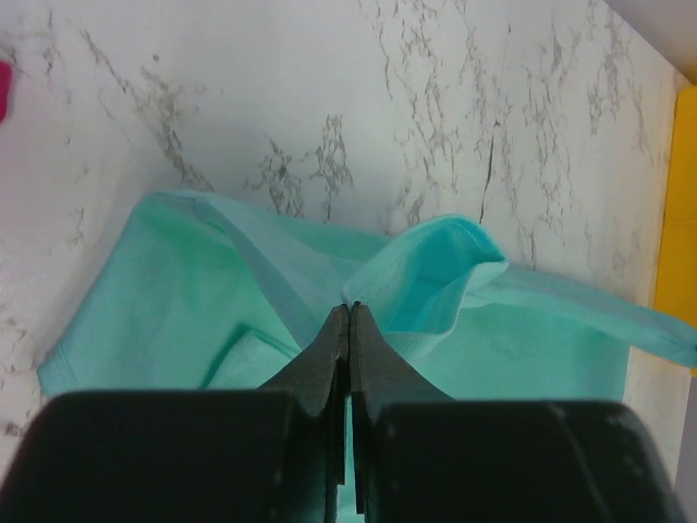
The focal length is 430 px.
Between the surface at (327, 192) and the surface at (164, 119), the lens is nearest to the surface at (164, 119).
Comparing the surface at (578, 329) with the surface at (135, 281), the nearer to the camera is the surface at (135, 281).
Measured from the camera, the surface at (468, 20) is 341 mm away.
